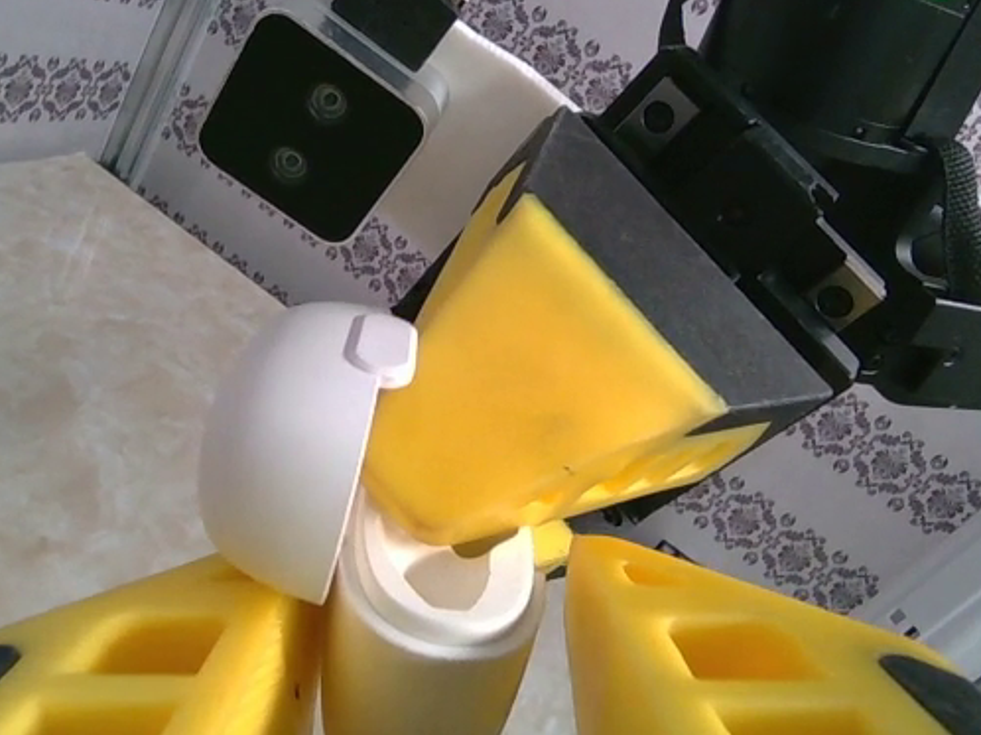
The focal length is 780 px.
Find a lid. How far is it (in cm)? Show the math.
Position in the image: (294, 404)
Endpoints: (242, 570), (345, 303)
Size in pixels = √((345 − 242)² + (570 − 303)²) = 286 px
Actual size ≈ 2.9 cm
Depth = focal length × actual size / size in pixels = 780 × 2.9 / 286 = 7.9 cm
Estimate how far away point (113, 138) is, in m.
0.866
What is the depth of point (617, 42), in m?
0.704
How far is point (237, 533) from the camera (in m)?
0.071
